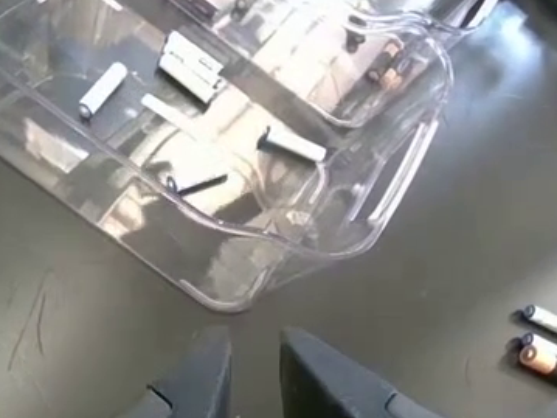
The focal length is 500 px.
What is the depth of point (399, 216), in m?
0.35
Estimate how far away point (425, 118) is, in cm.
24.9
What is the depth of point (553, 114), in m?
0.45
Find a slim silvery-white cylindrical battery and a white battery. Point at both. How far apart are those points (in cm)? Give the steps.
Slim silvery-white cylindrical battery: pixel (104, 87), depth ≈ 31.0 cm
White battery: pixel (281, 137), depth ≈ 33.1 cm
Gap in the image plane ≈ 11.5 cm
Depth gap = 33.1 - 31.0 = 2.1 cm
Straight-line distance = sqrt(gap in the image plane^2 + depth gap^2) = sqrt(11.5^2 + 2.1^2) = 11.7 cm
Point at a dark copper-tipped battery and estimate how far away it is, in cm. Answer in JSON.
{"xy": [539, 361], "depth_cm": 32.0}
